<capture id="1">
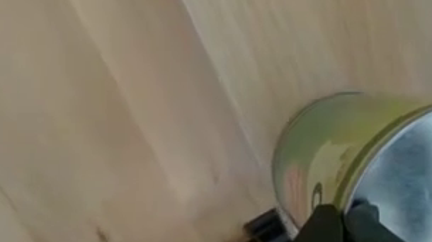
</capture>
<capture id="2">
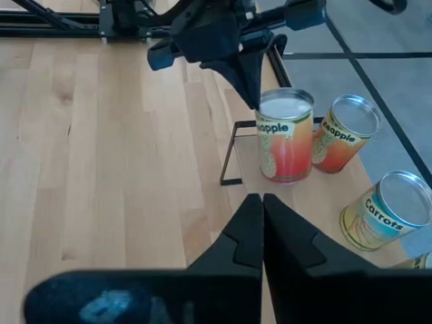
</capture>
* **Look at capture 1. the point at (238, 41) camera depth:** 19.0 cm
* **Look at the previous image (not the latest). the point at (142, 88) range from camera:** 32.8 cm
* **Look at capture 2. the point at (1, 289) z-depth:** 43.9 cm
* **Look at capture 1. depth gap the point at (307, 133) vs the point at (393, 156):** 4.3 cm
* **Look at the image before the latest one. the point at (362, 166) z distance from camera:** 10.1 cm
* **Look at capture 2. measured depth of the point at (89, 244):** 48.5 cm
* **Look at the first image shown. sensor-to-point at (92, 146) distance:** 32.4 cm
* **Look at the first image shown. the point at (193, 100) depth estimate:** 33.5 cm
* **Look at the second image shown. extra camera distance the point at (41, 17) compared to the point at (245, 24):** 41.3 cm
